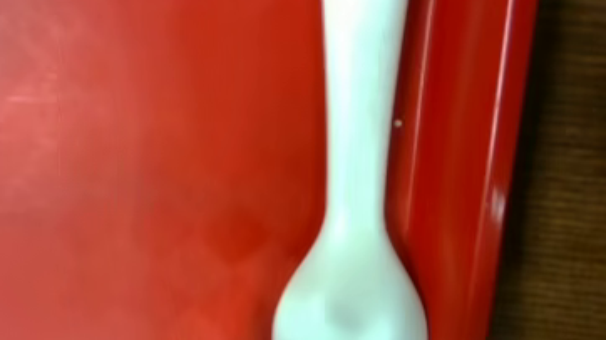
<question>Camera distance of the white plastic spoon at pixel (352,243) (centimetres)?</question>
<answer>12.2 cm</answer>
<question>depth from camera for point (539,213)
Report lengths in centimetres.</question>
<answer>12.5 cm</answer>
<question>Estimate the distance between the camera and point (429,300). Report lengths in centimetres.</question>
<answer>12.5 cm</answer>
<question>how far away is the white plastic spoon at pixel (352,243) from point (211,173)
Report lengths in centimetres.</question>
<answer>3.6 cm</answer>
<question>Given 15 cm, is point (417,79) nearer the camera than that? Answer yes or no.</question>
<answer>yes</answer>
<question>From where this photo was taken, how far away is point (509,190) (centimetres)?</question>
<answer>12.4 cm</answer>
